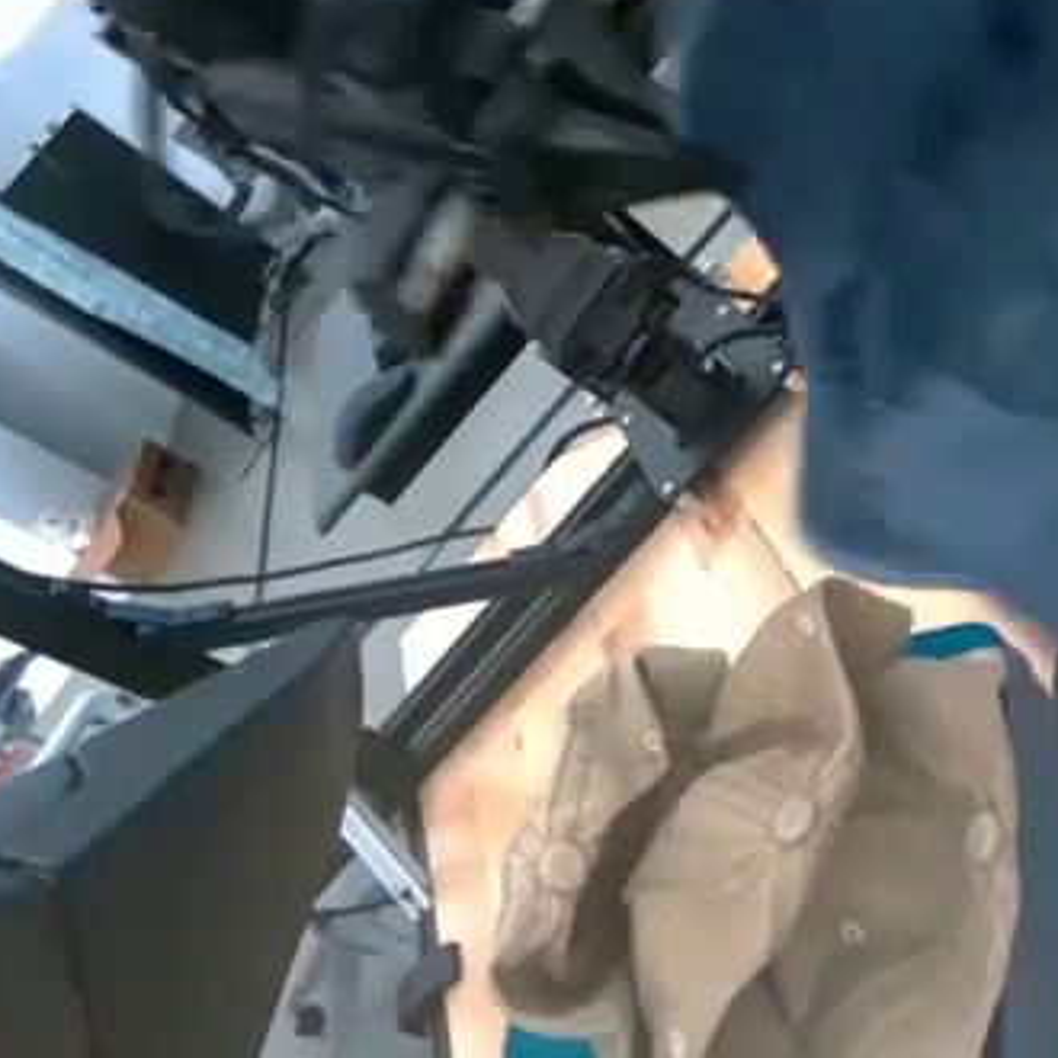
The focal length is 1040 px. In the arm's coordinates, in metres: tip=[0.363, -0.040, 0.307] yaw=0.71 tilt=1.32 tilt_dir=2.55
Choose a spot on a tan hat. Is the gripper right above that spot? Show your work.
Tan hat: at (761, 902)
Going straight down, the gripper lands: right of the picture
Gap right in the picture: about -0.144 m
Gap up in the picture: about 0.091 m
Picture right, in the arm's axes = (cos(yaw), sin(yaw)) = (cos(0.71), sin(0.71)) = (0.758, 0.652)
Picture up, in the arm's axes = (-sin(yaw), cos(yaw)) = (-0.652, 0.758)
Move = gap right * picture right + gap up * picture up = -0.144 * (0.758, 0.652) + 0.091 * (-0.652, 0.758) = (-0.168, -0.025) m
Goal = tip + move = (0.363, -0.040) + (-0.168, -0.025) = (0.195, -0.065) m
Length of the move = sqrt((-0.168)^2 + (-0.025)^2) = 0.170 m
Lined up (within 0.02 m)? 0.170 >= 0.02, so no
